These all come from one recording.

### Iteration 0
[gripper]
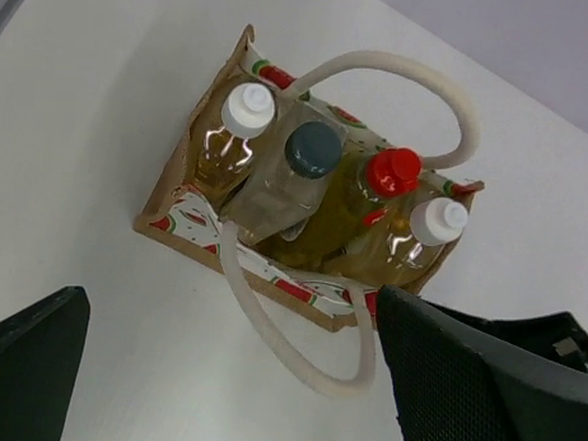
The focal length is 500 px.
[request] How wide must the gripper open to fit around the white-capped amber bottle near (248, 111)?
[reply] 1.9 in
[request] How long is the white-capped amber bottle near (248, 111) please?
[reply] 3.2 in

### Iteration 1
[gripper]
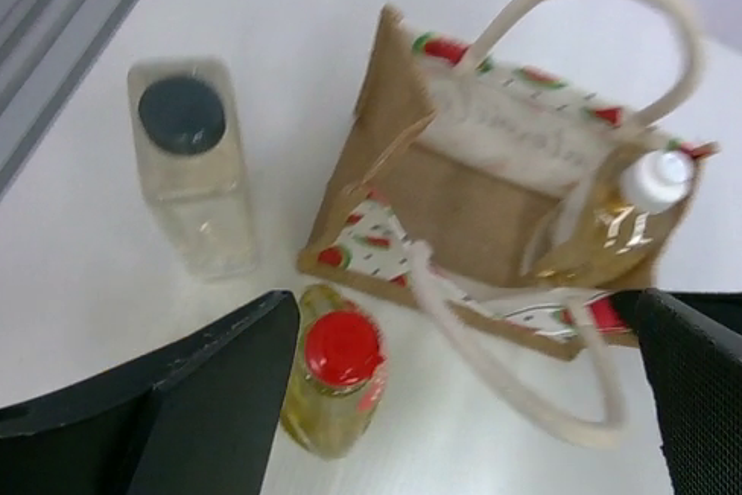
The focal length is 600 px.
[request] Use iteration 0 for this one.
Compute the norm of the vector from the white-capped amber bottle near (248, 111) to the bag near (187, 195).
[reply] 2.9 in
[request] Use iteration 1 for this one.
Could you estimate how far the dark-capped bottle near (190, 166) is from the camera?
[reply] 10.7 in
